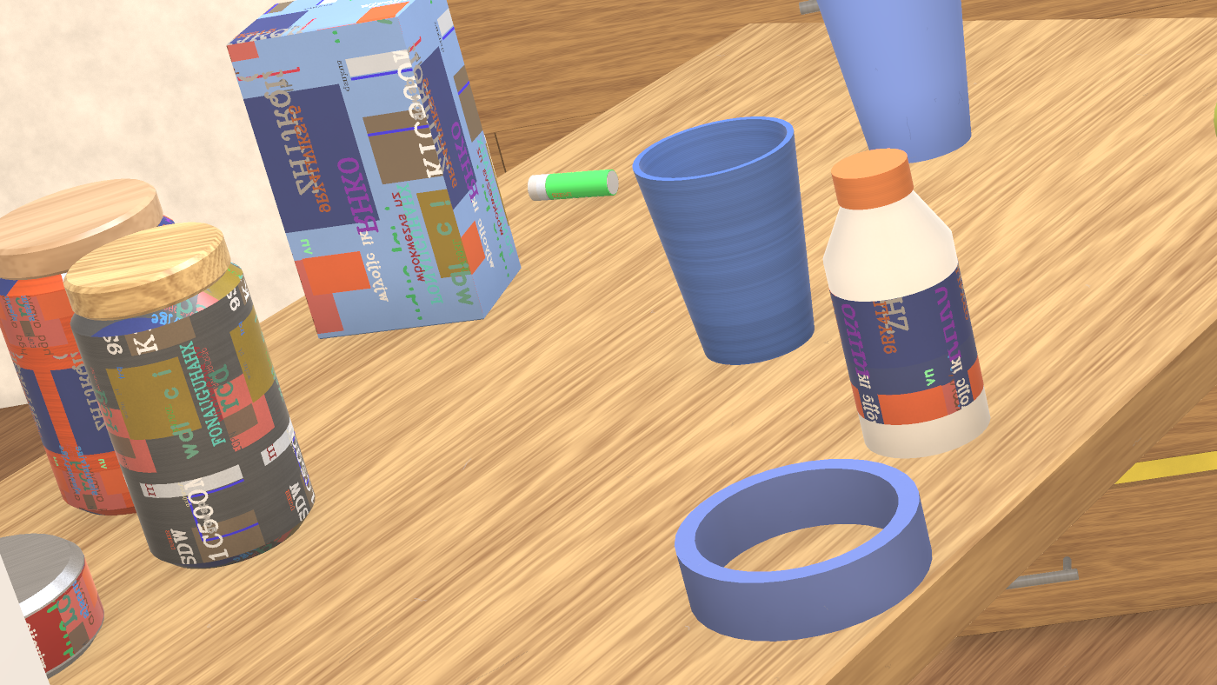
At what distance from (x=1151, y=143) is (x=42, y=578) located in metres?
0.581

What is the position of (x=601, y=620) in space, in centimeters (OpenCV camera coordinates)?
(-0.2, 10.3, 94.9)

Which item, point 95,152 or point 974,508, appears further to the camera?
point 95,152

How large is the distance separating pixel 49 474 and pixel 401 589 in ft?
0.909

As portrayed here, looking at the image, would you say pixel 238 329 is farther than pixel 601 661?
Yes

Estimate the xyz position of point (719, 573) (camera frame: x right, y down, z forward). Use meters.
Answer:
(0.039, 0.082, 0.908)

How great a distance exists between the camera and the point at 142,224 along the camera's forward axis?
1.117 meters

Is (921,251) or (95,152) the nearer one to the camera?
(921,251)

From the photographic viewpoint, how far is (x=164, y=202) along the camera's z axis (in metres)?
3.657

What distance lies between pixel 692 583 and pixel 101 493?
0.339 metres

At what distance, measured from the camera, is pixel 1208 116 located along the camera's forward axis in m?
1.274

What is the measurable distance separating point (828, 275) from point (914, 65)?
322 mm

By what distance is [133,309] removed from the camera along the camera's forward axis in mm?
1026

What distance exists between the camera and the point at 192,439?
1.045 m

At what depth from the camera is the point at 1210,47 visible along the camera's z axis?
1.368 meters

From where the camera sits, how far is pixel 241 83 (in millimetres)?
1242

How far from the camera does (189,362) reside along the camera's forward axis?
1.034 m
